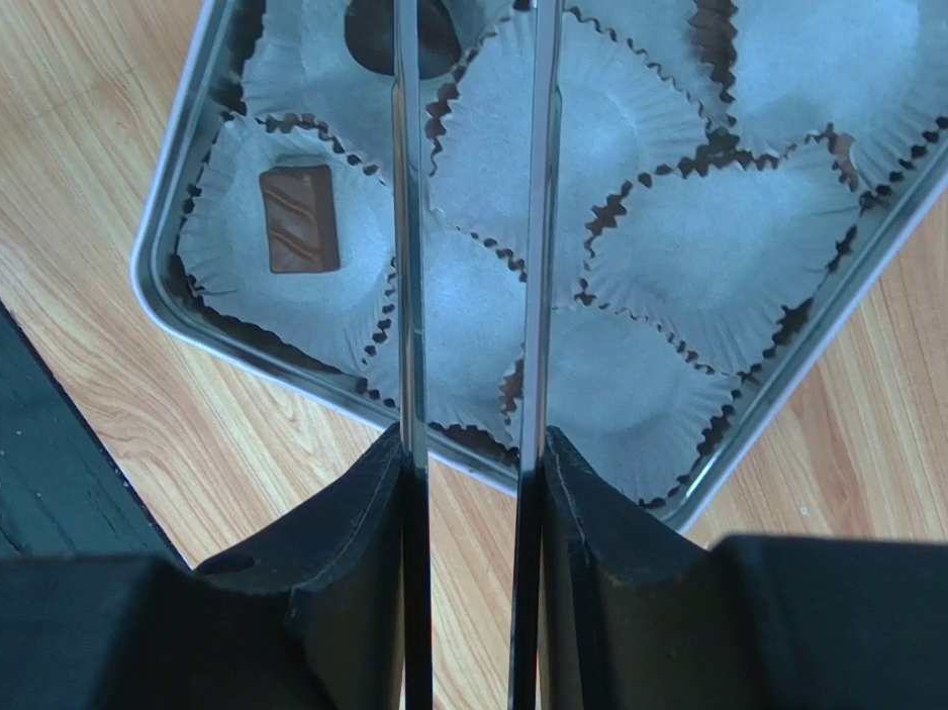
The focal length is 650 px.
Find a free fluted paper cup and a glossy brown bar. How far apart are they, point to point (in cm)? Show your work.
Free fluted paper cup: pixel (728, 242), depth: about 19.2 cm
Glossy brown bar: pixel (297, 220), depth: about 20.9 cm
Offset across the image: about 13.2 cm
Depth offset = 20.9 - 19.2 = 1.7 cm
Straight-line distance = sqrt(offset across the image^2 + depth offset^2) = sqrt(13.2^2 + 1.7^2) = 13.3 cm
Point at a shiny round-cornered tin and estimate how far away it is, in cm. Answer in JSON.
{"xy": [154, 273], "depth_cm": 19.3}
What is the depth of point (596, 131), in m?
0.183
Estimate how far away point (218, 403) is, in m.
0.258
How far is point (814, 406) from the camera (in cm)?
24.2
